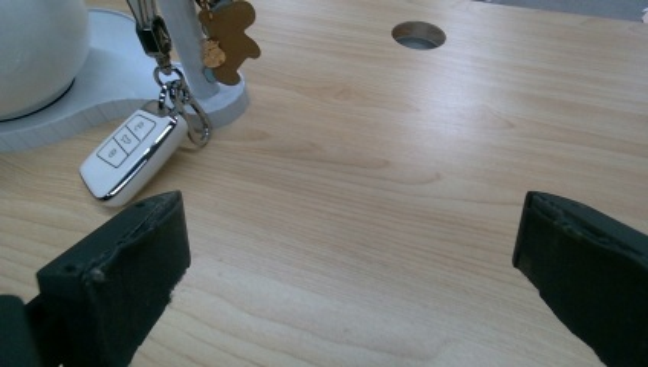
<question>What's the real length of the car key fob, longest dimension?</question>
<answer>6.2 cm.</answer>
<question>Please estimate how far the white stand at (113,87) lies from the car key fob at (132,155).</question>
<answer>9.1 cm.</answer>
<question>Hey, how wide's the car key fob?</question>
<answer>3.5 cm.</answer>
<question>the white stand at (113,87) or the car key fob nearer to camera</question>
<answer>The car key fob.</answer>
